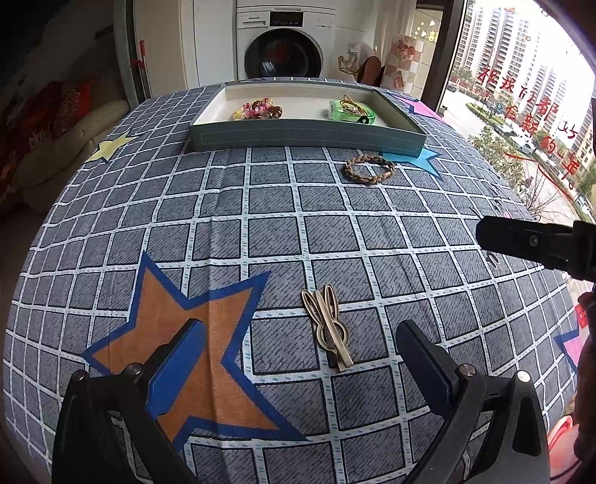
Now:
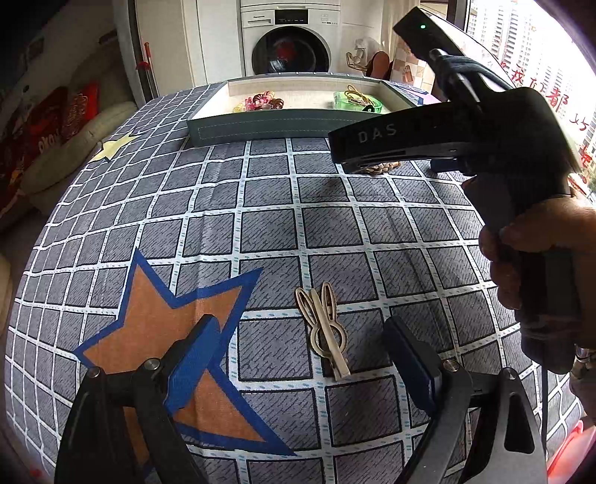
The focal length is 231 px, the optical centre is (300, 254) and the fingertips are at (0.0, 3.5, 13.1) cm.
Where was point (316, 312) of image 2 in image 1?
[321, 311]
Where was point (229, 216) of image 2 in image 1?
[236, 223]
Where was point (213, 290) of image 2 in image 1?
[224, 292]
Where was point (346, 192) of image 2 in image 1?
[343, 201]
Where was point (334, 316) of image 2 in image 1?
[336, 314]
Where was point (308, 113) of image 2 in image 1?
[307, 123]
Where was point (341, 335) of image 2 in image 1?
[343, 331]
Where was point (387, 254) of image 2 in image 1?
[381, 259]
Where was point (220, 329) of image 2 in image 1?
[233, 328]
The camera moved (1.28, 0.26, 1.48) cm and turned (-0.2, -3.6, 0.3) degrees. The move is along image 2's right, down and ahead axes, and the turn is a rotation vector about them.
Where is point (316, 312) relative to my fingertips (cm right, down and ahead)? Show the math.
Match in image 1: (321, 311)
Lens distortion: small
Without the rotation = (321, 311) rotated by (0.2, 3.6, -0.3) degrees = (336, 310)
Disparity in x = 336 - 316 = 20 px
Pixels from centre = 336 - 300 = 36 px
Depth = (focal length * move right - pixels from centre * move ahead) / disparity = (231 * 1.28 - 36 * 1.48) / 20 = (295.68 - 53.28) / 20 = 242.4 / 20 = 12.1 cm
Right of the camera = (x - centre x) * depth / focal length = (316 - 300) * 12.1 / 231 = 0.8 cm
Down from the camera = (y - centre y) * depth / focal length = (312 - 254) * 12.1 / 231 = 3.0 cm
Offset = (right, down, depth) - fingertips = (0.8, 3.0, 12.1) - (0.0, 3.5, 13.1) = (0.8, -0.5, -1.0) cm
Is that point where the fingertips would close? yes
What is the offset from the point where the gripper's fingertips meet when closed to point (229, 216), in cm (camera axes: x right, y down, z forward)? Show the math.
Match in image 1: (236, 223)
Lens distortion: small
Without the rotation = (236, 223) rotated by (0.2, 3.6, -0.3) degrees = (251, 223)
Disparity in x = 251 - 229 = 22 px
Pixels from centre = 251 - 300 = -49 px
Depth = (focal length * move right - pixels from centre * move ahead) / disparity = (231 * 1.28 - (-49) * 1.48) / 22 = (295.68 - (-72.52)) / 22 = 368.2 / 22 = 16.7 cm
Right of the camera: about -5.4 cm
Down from the camera: about -2.9 cm
Offset = (right, down, depth) - fingertips = (-5.4, -2.9, 16.7) - (0.0, 3.5, 13.1) = (-5.4, -6.4, 3.6) cm
Is that point where the fingertips would close? no
